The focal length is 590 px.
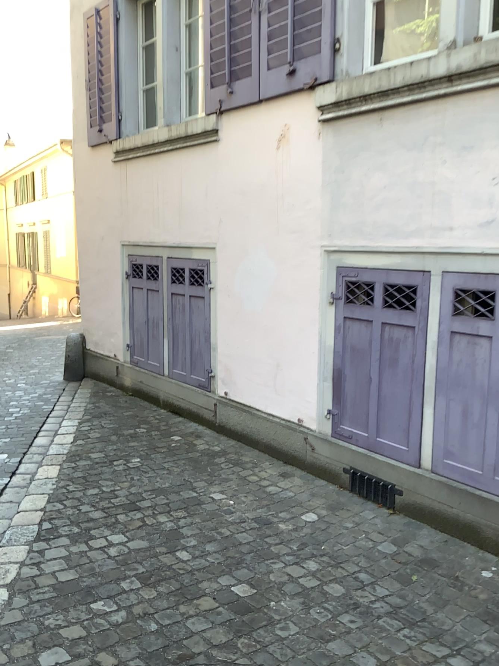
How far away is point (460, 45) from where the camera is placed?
3083 millimetres

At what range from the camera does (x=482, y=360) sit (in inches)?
123

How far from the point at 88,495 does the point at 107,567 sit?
0.87 metres

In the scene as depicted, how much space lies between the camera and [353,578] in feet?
9.26

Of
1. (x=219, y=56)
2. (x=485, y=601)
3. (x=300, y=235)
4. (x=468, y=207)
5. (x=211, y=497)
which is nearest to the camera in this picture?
(x=485, y=601)

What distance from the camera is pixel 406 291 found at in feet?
11.4

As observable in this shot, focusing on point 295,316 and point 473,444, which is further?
point 295,316

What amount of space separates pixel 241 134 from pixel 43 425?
2856 millimetres

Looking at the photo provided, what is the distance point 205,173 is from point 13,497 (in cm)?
287

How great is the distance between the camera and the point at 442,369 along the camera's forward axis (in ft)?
10.9

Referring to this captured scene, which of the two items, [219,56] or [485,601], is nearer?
[485,601]

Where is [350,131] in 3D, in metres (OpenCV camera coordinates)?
(0.62, -1.23, 3.63)

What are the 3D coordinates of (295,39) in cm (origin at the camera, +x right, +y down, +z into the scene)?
(30, -192, 389)

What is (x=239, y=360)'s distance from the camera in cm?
476

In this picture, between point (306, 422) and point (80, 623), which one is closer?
point (80, 623)

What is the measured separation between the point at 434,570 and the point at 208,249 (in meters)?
3.00

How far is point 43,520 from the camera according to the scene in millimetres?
3159

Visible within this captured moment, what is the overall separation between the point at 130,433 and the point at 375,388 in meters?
2.12

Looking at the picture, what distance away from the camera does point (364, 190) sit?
3.60m

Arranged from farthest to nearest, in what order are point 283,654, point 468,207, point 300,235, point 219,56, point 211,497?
point 219,56 → point 300,235 → point 211,497 → point 468,207 → point 283,654

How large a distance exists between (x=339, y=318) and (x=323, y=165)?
1.00 m

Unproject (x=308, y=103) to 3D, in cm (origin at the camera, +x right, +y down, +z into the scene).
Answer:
(39, -150, 389)

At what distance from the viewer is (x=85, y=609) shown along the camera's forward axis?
93.9 inches
